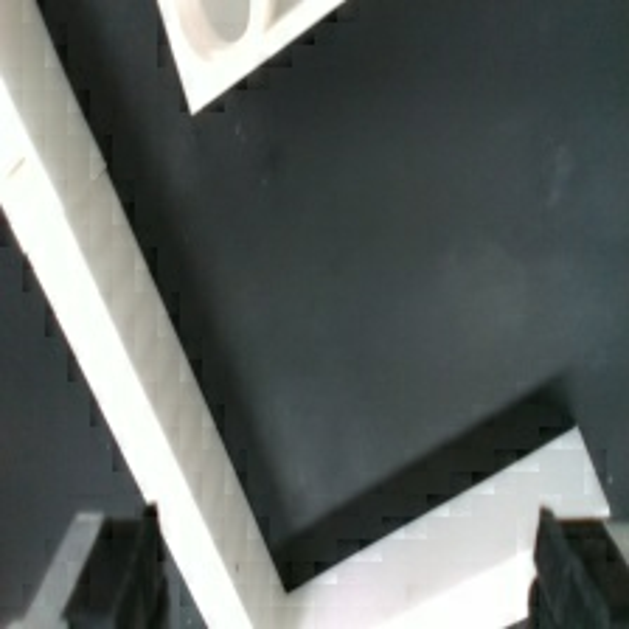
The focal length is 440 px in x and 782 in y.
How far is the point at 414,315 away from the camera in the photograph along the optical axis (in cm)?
19.1

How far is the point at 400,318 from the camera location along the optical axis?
192 millimetres

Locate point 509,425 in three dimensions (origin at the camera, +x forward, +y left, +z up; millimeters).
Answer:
(201, -86, -30)

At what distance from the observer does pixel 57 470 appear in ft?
0.77

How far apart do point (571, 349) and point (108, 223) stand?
0.20m

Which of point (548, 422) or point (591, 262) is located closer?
point (591, 262)

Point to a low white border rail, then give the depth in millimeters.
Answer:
[113, 310], 173 millimeters

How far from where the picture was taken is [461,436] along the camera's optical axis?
8.09 inches

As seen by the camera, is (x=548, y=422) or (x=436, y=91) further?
(x=548, y=422)

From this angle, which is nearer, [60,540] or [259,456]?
[259,456]

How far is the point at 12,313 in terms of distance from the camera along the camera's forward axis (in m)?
0.21

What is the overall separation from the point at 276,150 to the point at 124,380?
0.261 feet

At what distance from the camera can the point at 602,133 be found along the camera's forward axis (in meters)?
0.17

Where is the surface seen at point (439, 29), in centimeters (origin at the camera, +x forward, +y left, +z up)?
(16.0, -4.3, 5.7)

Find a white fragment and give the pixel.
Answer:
(240, 29)

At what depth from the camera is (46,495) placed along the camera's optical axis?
241mm

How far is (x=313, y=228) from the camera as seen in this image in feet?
0.61

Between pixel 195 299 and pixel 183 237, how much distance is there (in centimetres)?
1.7

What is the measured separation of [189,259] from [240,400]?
4.5 cm
